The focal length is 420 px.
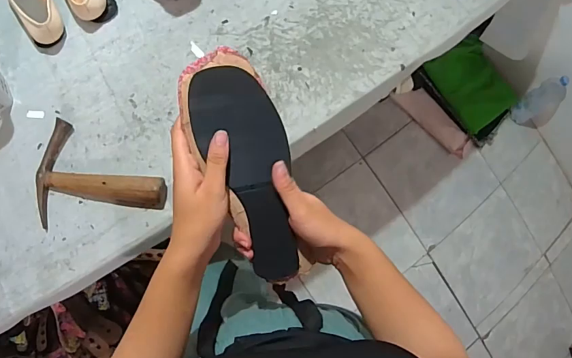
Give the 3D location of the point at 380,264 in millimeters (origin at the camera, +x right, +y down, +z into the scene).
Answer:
(94, 84, 400)

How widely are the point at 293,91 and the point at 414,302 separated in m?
0.37

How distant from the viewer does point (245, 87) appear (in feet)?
1.21

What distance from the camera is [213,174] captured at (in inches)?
14.23

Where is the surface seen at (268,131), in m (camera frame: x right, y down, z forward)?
(-0.016, -0.043, 0.381)

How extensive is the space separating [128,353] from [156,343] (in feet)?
0.12

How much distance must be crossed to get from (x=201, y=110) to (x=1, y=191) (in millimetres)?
434

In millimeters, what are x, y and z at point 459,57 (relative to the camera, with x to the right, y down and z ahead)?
(628, -407, 1359)

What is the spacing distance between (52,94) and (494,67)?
1.44m

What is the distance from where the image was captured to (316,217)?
15.08 inches

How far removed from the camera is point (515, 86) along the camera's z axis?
1422mm

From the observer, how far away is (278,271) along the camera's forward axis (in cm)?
43.0

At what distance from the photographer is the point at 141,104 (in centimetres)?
60.9

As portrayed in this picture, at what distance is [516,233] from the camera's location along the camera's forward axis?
4.524 ft

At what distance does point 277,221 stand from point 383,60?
1.263 ft

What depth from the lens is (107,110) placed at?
0.60 metres

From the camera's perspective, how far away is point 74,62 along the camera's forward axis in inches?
24.36
